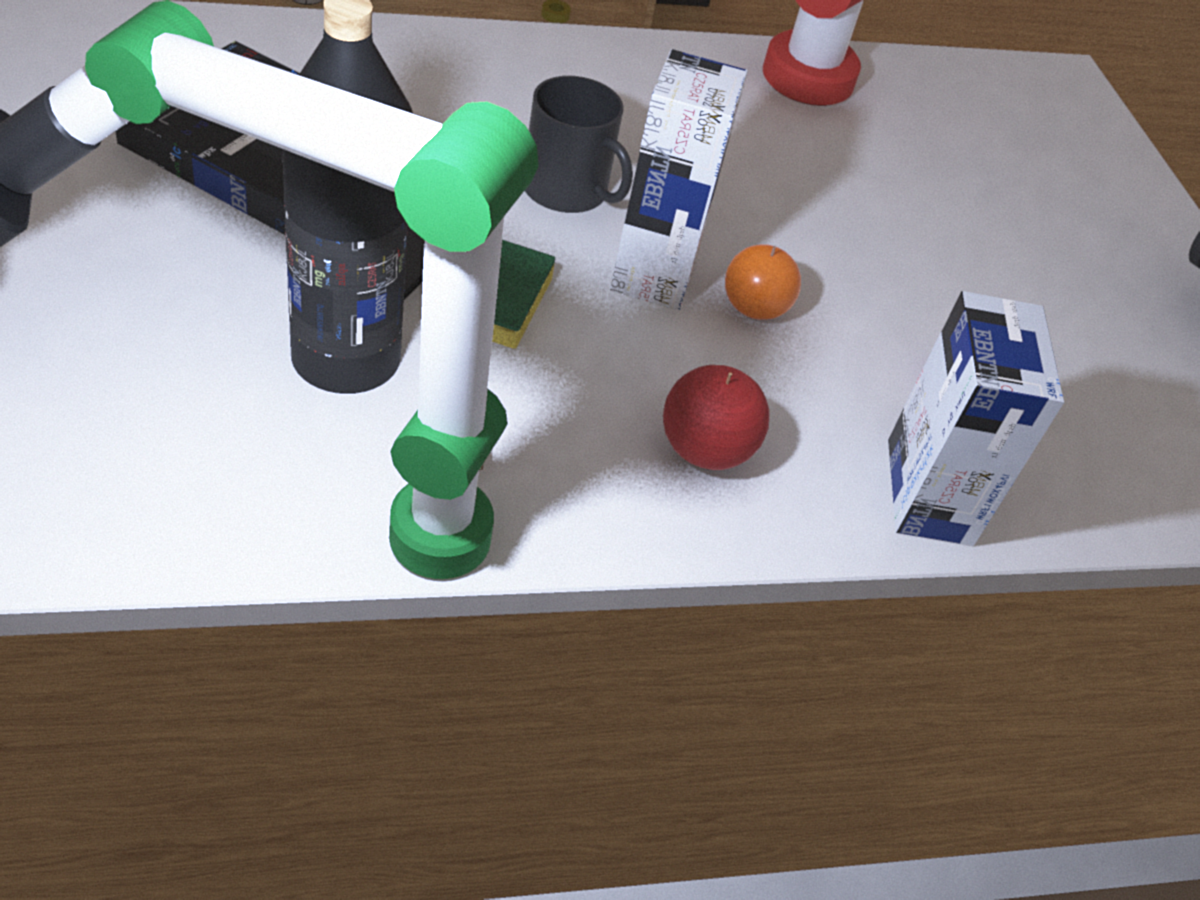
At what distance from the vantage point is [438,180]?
645 millimetres

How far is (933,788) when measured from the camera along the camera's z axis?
181.4cm

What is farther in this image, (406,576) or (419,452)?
(406,576)

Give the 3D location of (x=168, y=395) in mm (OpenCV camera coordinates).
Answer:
(-331, -42, 966)

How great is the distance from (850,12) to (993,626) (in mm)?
1091

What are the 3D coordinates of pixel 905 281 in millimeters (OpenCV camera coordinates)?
(291, -161, 1199)

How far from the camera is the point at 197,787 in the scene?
1.646 m

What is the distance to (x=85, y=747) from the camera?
5.440ft

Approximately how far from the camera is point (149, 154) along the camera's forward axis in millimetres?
1136

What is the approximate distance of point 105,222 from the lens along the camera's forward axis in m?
1.081

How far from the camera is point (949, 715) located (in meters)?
1.900

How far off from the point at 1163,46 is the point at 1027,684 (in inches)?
88.35

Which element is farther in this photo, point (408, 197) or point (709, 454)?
point (709, 454)

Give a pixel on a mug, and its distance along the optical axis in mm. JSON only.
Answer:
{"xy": [577, 149], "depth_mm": 1134}

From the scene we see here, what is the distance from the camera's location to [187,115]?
1.137 m

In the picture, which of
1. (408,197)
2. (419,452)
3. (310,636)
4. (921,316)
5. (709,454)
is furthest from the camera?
(310,636)

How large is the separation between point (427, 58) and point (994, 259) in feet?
2.028

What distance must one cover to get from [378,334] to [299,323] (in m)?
0.060
